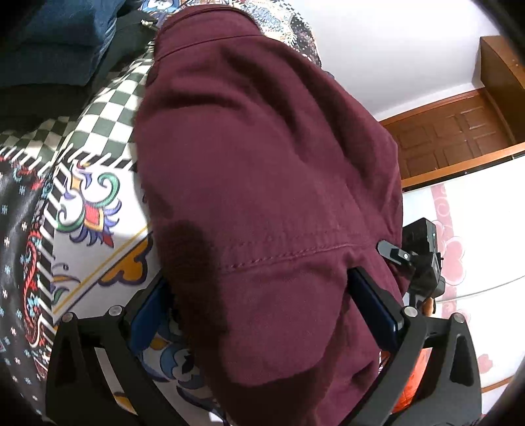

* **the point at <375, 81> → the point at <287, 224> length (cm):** 190.4
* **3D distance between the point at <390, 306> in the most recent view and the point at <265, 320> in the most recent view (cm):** 5.6
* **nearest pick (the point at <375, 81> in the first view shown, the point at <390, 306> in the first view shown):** point at <390, 306> in the first view shown
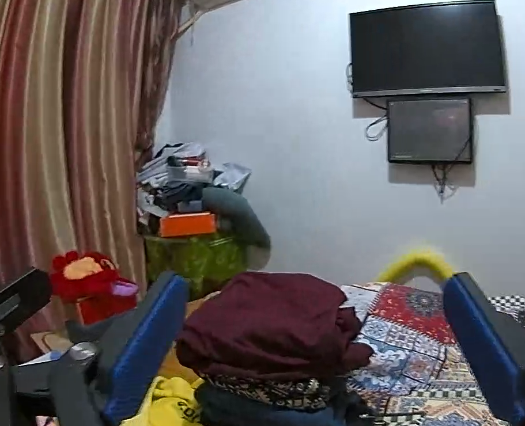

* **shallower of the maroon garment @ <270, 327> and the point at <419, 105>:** maroon garment @ <270, 327>
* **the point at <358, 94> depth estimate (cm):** 152.3
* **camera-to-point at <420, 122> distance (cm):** 137.0
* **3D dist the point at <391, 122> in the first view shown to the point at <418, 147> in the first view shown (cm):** 39.3
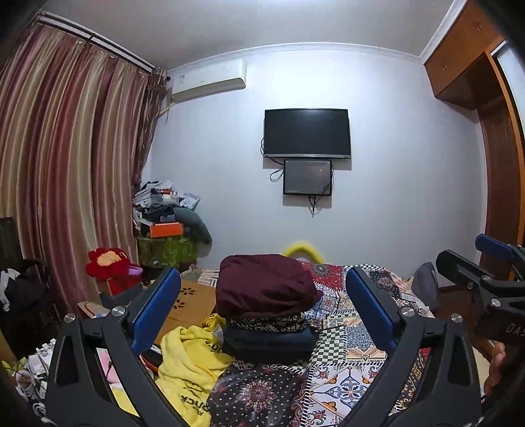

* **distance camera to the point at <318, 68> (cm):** 148.3
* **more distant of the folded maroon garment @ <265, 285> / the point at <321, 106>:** point at <321, 106>
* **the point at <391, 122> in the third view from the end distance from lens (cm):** 159.3
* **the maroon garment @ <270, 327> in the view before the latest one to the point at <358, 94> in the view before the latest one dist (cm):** 132.2
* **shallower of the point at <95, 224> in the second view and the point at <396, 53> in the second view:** point at <396, 53> in the second view
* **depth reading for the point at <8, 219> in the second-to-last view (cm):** 137.8
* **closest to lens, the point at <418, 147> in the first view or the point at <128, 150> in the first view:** point at <128, 150> in the first view
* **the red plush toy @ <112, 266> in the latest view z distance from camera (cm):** 81.4
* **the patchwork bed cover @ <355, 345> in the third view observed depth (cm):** 44.3
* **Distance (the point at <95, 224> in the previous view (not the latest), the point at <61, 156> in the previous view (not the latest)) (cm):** 40.1
